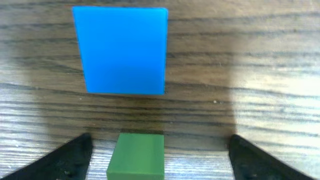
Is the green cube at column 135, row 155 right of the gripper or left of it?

Pretty sure it's left.

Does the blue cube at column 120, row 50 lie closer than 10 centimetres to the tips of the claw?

Yes.

